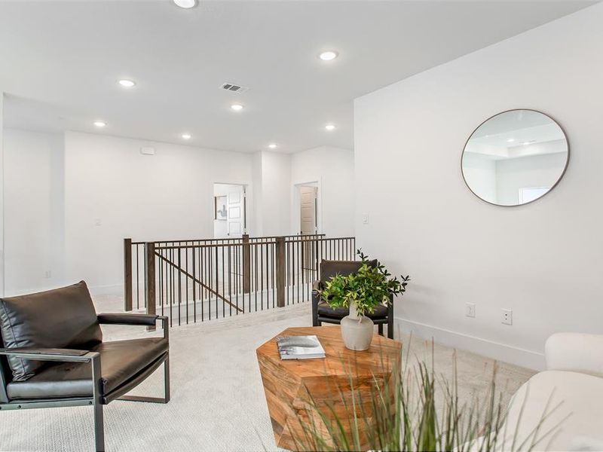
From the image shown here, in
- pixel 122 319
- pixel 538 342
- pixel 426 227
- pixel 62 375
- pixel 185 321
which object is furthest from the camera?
pixel 185 321

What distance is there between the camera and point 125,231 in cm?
598

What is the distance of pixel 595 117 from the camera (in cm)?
249

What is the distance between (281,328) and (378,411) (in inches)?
132

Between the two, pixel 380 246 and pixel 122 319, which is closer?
pixel 122 319

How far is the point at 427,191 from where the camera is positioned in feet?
11.4

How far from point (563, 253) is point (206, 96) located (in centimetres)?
372

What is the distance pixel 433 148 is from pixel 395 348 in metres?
2.11

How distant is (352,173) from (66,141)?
5080mm

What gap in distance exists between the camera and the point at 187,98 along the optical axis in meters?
4.09

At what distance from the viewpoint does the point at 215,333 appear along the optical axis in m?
3.62

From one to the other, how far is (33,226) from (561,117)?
22.4 ft

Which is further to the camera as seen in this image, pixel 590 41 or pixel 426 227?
pixel 426 227

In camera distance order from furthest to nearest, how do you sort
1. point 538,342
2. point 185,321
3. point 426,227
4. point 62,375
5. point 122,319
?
point 185,321
point 426,227
point 538,342
point 122,319
point 62,375

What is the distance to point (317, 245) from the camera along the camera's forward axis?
5.24m

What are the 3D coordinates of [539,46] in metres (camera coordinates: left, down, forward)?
(-1.79, -1.36, 2.74)

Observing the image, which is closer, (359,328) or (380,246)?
(359,328)

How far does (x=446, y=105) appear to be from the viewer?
3.31 metres

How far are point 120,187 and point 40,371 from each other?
15.7 feet

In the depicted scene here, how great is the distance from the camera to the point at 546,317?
2.72 metres

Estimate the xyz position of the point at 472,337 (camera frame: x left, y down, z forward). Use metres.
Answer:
(-1.48, 0.97, 3.14)

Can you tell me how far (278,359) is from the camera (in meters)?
1.88

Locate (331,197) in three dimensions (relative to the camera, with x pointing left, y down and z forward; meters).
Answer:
(-0.57, -0.55, 6.87)
